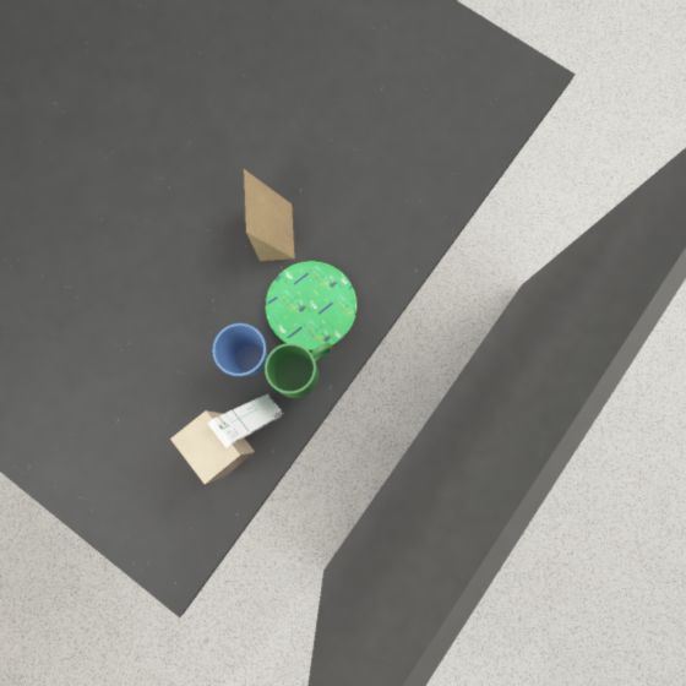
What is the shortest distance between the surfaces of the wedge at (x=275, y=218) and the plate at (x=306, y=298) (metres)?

0.016

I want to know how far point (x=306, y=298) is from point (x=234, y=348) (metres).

0.150

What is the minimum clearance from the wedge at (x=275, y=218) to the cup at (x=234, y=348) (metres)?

0.135

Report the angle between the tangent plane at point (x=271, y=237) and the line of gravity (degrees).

25

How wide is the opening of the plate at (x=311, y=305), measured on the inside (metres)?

0.150

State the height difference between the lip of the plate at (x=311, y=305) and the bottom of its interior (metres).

0.008

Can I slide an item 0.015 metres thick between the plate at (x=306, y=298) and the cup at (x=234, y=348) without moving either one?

yes

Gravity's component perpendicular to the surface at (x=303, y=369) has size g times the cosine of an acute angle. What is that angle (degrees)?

0

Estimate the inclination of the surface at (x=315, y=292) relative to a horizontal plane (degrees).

0

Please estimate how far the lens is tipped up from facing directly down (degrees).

10

